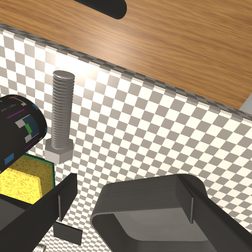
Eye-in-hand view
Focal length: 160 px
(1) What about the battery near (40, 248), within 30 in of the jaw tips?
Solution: Yes
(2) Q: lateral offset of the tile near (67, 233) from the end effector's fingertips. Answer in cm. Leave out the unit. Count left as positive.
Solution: 12.4
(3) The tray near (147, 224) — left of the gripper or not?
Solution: No
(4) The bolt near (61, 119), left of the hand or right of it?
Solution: left
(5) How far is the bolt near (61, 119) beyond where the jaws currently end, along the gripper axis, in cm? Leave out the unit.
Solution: 3.2
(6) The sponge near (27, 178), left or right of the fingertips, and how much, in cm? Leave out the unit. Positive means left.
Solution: 12.9
